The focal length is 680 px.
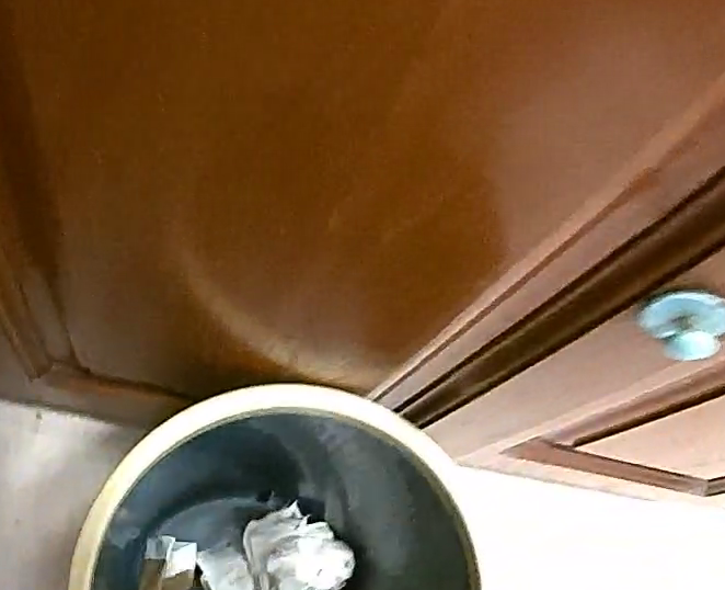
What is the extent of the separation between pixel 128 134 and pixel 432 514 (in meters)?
0.301

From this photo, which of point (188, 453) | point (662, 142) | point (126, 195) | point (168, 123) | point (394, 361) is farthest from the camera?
point (188, 453)

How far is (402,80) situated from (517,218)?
71 mm

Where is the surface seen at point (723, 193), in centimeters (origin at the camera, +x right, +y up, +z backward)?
(11.2, 3.7, -18.7)

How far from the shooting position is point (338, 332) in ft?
1.071

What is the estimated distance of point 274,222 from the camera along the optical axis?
243 mm

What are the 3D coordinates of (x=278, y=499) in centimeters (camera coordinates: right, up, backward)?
(-6.7, -16.6, -53.1)

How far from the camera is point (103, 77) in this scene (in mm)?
177

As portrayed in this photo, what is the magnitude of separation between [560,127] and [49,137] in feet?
0.511

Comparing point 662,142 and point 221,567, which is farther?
point 221,567

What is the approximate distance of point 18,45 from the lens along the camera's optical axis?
0.532 feet

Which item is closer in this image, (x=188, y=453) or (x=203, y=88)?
(x=203, y=88)

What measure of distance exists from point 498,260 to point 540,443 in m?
0.317

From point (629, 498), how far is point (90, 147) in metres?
0.669

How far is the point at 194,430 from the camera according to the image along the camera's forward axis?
1.120ft

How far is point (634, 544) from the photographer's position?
0.673m

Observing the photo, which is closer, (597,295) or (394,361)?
(597,295)

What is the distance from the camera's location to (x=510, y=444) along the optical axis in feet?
1.693

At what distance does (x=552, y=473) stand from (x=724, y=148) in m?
0.476

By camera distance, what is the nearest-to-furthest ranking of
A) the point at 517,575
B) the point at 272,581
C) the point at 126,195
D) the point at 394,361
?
1. the point at 126,195
2. the point at 394,361
3. the point at 272,581
4. the point at 517,575

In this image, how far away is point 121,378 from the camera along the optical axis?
1.428 feet

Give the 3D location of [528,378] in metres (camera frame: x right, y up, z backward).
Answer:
(0.083, -0.038, -0.327)

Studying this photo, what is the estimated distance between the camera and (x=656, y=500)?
69.5cm
